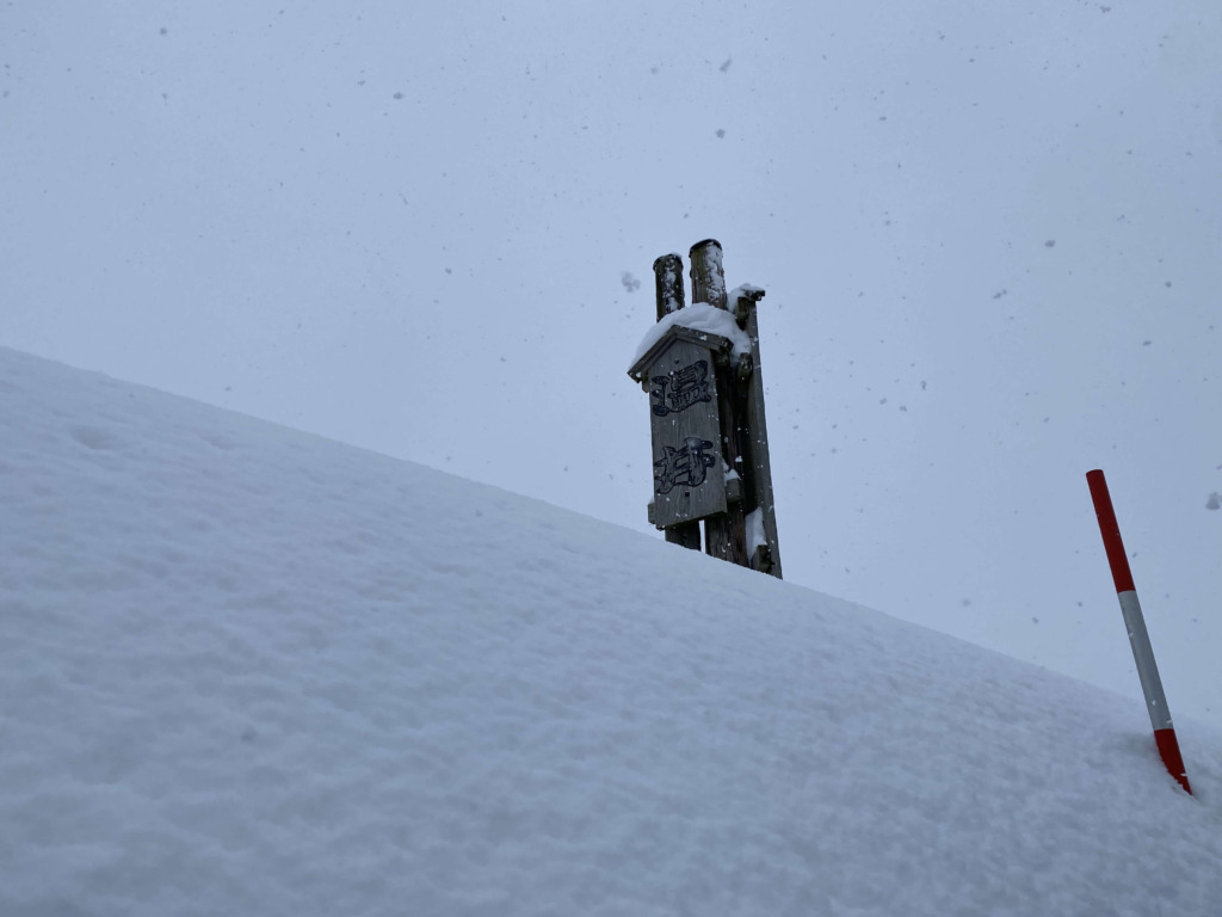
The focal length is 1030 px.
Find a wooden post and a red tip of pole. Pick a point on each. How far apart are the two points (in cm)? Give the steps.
Wooden post: pixel (729, 407), depth ≈ 415.9 cm
Red tip of pole: pixel (1110, 530), depth ≈ 259.1 cm
Offset across the image ≈ 86.5 cm
Depth offset = 415.9 − 259.1 = 156.8 cm
Straight-line distance = √(offset across the image² + depth offset²) = √(86.5² + 156.8²) = 179.1 cm
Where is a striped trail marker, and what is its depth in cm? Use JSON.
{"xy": [1135, 629], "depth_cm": 252.4}
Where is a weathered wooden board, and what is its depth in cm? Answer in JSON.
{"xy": [761, 454], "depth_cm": 406.5}
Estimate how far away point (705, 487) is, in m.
4.012
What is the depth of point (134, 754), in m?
1.545
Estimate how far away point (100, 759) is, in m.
1.525
